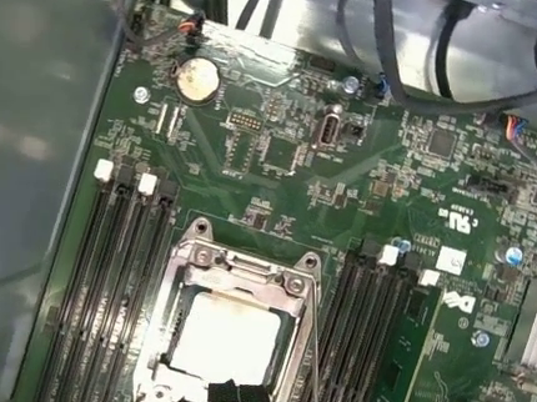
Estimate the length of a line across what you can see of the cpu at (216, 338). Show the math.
True size ≈ 4.5 cm
Endpoints: (183, 328), (271, 357)
Apparent size = √((271 − 183)² + (357 − 328)²) = 93 px
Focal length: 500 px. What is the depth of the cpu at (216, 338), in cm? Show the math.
Depth = focal length × true size / apparent size = 500 × 4.5 / 93 = 24.2 cm
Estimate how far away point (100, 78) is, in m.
0.233
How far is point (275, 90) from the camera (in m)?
0.242
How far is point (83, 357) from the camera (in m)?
0.243
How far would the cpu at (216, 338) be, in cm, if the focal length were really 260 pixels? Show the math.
Depth = focal length × true size / apparent size = 260 × 4.5 / 93 = 12.6 cm
